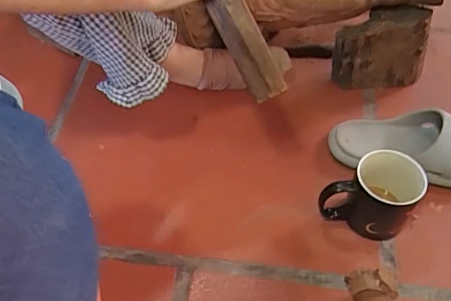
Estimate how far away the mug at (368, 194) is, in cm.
59.4
